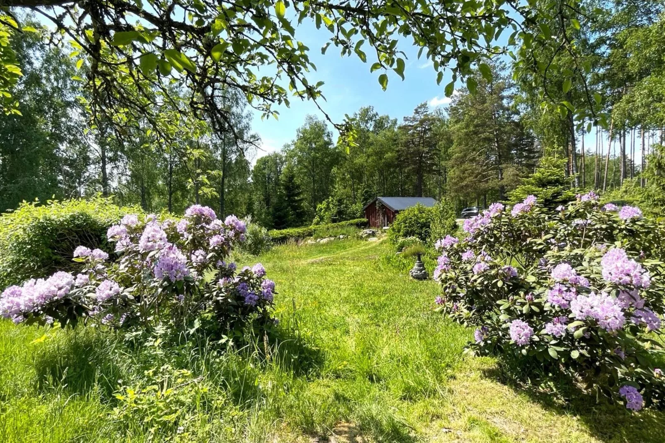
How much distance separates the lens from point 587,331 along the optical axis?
1889 mm

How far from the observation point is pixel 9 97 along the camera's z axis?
12.3 ft

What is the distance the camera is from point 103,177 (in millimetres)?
21672

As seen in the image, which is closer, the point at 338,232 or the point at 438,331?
the point at 438,331

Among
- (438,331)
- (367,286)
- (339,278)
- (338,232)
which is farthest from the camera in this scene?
(338,232)

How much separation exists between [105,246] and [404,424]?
18.0ft

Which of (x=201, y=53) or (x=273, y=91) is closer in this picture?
(x=201, y=53)

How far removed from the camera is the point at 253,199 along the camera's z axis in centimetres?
3869

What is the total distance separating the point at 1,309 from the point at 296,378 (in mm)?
2134

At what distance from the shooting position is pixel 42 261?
4699 millimetres

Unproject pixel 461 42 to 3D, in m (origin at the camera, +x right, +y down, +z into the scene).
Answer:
(0.66, -0.91, 1.52)

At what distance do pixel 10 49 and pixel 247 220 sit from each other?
47.0 ft

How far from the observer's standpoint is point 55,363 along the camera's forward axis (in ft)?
7.14

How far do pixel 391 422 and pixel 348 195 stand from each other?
119ft

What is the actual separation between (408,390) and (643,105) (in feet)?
55.1

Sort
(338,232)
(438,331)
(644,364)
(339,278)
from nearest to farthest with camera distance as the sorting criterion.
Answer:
(644,364), (438,331), (339,278), (338,232)

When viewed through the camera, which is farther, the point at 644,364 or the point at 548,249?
the point at 548,249

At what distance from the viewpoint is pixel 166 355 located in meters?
2.29

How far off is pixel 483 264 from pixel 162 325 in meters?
2.90

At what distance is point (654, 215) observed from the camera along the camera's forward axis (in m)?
6.80

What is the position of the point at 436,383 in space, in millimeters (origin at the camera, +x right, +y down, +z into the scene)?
(865, 1352, 2490)

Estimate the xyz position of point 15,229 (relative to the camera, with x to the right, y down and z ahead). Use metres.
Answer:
(-4.98, 0.13, 4.68)

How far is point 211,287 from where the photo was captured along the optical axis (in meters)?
3.00
